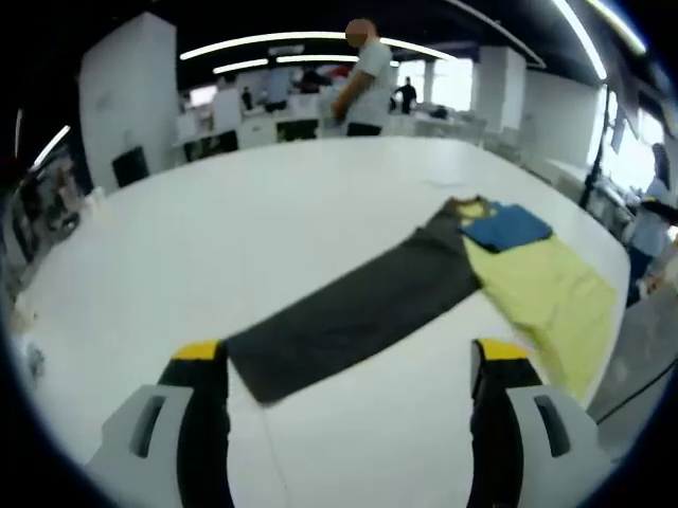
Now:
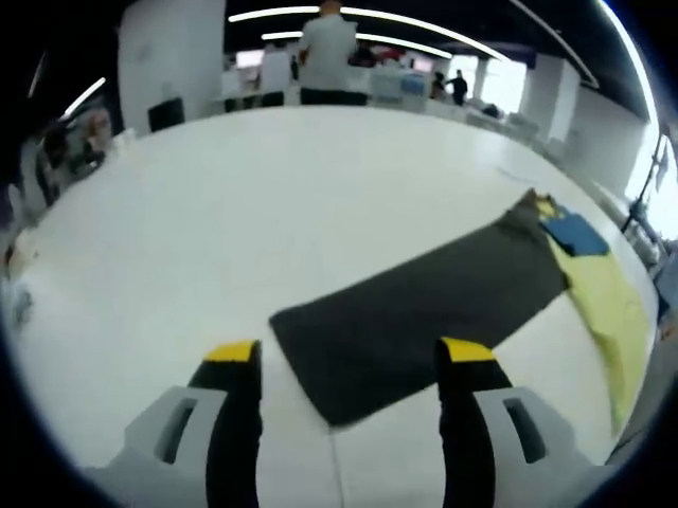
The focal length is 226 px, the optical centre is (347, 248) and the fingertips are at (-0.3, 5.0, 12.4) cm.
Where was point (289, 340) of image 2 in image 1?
[236, 356]
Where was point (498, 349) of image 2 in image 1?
[389, 352]
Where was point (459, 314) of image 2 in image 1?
[364, 325]
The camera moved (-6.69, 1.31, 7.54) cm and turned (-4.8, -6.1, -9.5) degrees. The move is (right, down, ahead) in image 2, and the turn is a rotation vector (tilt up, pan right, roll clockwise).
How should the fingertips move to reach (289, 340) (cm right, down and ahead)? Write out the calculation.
Match in image 1: (236, 356)
Lens distortion: too large to triangulate
Depth by eye: about 13.4 cm
Right of the camera: about -3.7 cm
Down from the camera: about 5.9 cm
Offset = (right, down, depth) - fingertips = (-3.7, 5.9, 13.4) - (-0.3, 5.0, 12.4) = (-3.4, 0.9, 1.0) cm
Would the fingertips close on that exact spot? maybe
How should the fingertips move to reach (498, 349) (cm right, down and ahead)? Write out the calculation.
Match in image 1: (389, 352)
Lens distortion: too large to triangulate
Depth by eye: about 13.3 cm
Right of the camera: about 11.7 cm
Down from the camera: about 7.9 cm
Offset = (right, down, depth) - fingertips = (11.7, 7.9, 13.3) - (-0.3, 5.0, 12.4) = (12.0, 2.9, 0.9) cm
Would the fingertips close on that exact spot? no
